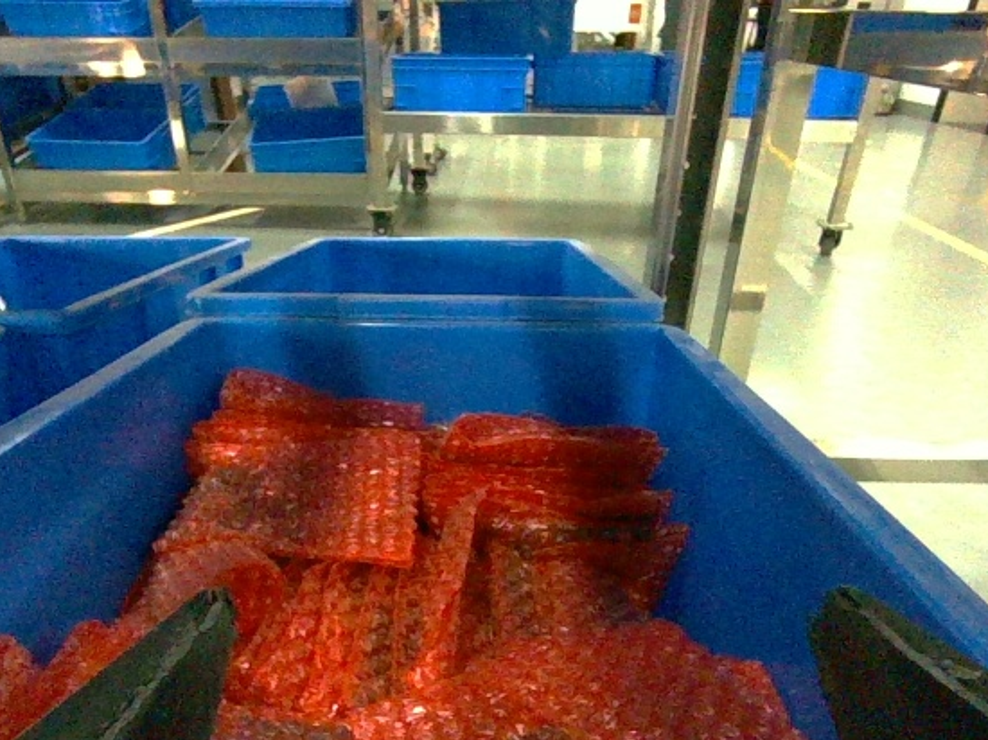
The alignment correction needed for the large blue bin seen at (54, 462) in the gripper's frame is 19.2 centimeters to the left and 9.9 centimeters down.
